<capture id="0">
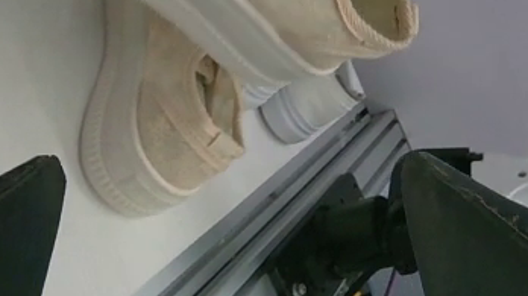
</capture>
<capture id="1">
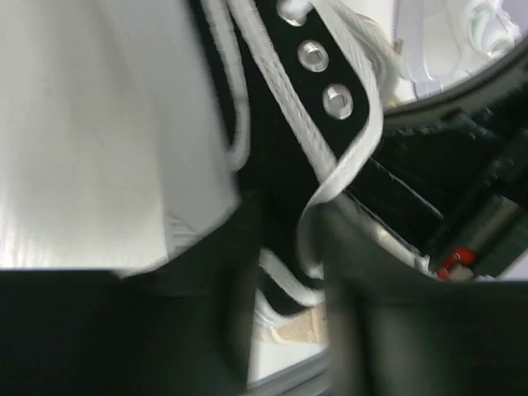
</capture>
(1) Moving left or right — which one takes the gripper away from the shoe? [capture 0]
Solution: Right
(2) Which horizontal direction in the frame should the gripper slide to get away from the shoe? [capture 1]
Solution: Left
